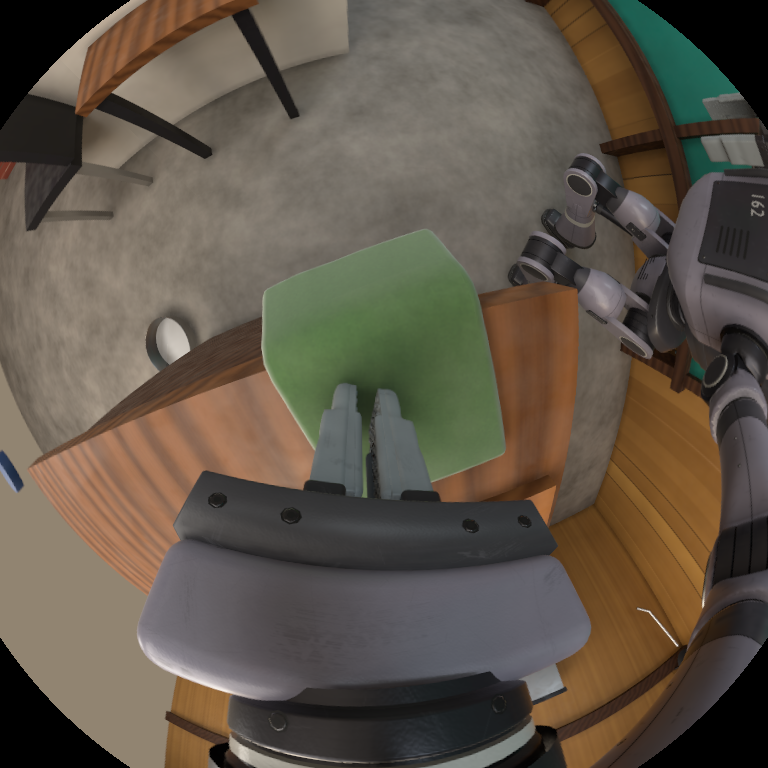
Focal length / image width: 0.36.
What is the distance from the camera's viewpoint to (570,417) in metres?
0.186

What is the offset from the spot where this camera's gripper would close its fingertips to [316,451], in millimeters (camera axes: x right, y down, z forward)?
(-11, 9, -62)

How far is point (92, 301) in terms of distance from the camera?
792 millimetres

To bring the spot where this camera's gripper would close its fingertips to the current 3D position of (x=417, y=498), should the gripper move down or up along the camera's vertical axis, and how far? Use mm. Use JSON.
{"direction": "down", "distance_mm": 21}

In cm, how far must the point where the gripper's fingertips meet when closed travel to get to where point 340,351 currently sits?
3.5

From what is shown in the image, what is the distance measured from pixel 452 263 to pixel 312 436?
125 millimetres

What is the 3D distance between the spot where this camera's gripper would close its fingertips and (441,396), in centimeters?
4.4

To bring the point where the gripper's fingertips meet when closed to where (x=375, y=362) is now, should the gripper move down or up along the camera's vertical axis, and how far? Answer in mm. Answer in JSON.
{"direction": "up", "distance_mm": 25}

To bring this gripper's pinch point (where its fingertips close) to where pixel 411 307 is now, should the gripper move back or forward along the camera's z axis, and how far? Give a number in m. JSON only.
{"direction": "back", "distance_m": 0.021}

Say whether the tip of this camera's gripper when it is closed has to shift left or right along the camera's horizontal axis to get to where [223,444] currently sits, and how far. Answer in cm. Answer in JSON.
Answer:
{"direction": "left", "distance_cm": 10.2}

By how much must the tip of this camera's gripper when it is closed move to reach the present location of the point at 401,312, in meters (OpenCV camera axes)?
(0.020, -0.049, -0.020)

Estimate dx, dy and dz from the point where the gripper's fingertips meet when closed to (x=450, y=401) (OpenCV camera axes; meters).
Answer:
(0.050, -0.004, 0.002)

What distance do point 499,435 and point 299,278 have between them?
6.42 inches

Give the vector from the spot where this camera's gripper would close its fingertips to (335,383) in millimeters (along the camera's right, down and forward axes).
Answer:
(-14, -14, -8)

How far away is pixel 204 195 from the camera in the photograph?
0.720 meters

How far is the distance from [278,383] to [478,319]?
111 millimetres

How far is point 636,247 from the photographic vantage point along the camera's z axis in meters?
0.871

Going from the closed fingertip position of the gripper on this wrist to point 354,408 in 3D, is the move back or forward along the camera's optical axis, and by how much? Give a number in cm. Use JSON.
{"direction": "back", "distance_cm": 2.9}

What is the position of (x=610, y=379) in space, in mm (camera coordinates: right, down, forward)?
(1291, -26, 1212)

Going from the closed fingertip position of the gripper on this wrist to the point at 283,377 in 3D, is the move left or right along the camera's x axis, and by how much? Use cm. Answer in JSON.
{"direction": "left", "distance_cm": 4.1}
